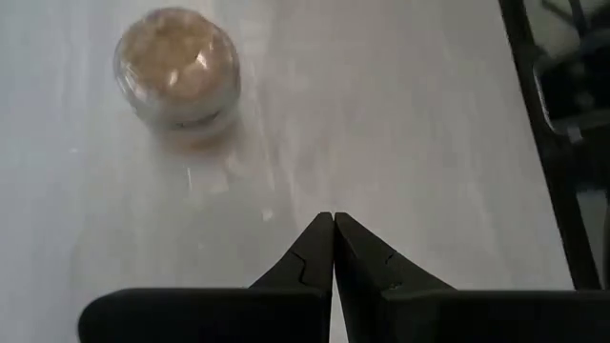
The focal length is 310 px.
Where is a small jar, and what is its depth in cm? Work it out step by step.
Location: (176, 61)
Edge pixels: (114, 70), (238, 70)
Apparent size = 238 - 114 = 124 px
Real size ≈ 5.5 cm
Distance from the camera = focal length × real size / apparent size = 310 × 5.5 / 124 = 13.8 cm
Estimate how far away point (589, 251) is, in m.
0.19
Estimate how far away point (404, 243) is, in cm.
16.1
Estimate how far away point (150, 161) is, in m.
0.14
